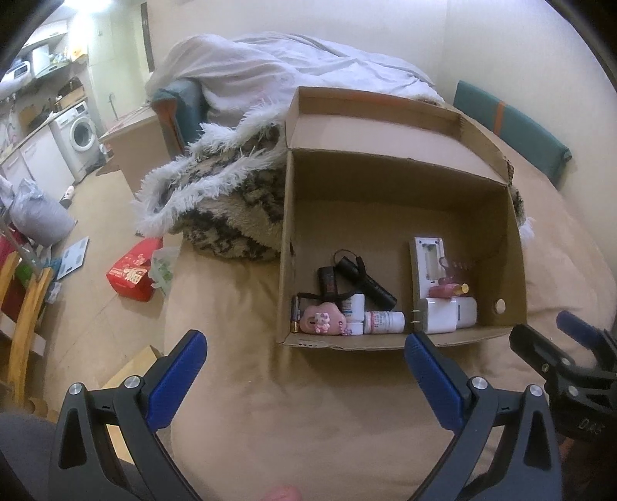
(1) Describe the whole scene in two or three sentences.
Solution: An open cardboard box holding a handful of small items rests on a beige-covered surface, with a shaggy patterned blanket and pale bedding behind it. Black robotic gripper fingers reach in from the bottom of the view. On the left, the floor leads back to an area with a front-loading washing machine and a counter.
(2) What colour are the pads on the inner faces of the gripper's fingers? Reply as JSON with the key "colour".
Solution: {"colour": "blue"}
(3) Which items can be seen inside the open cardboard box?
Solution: The box holds some black objects, one with a loop, a pink rounded item with a decoration on it, small white containers, a white device-like object and a small pinkish-red item.
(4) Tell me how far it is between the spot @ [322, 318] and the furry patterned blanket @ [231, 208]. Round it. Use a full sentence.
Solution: In the real scene, the spot @ [322, 318] and the furry patterned blanket @ [231, 208] are separated by 0.17 m, point to point.
